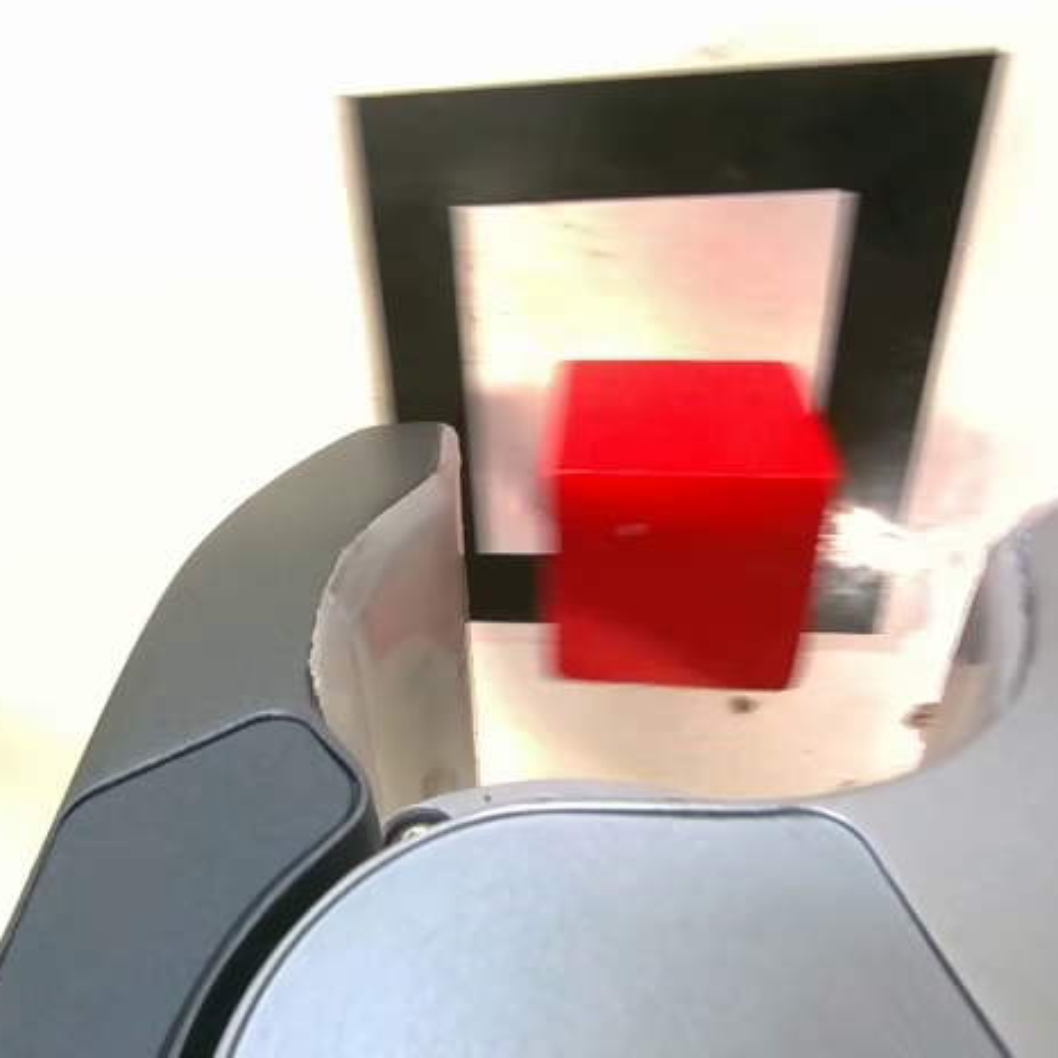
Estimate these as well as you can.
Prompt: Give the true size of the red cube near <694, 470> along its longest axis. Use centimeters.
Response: Around 5.5 centimeters long.

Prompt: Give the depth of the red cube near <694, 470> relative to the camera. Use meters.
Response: 0.127 meters from the camera.

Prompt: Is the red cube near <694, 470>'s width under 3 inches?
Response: Yes.

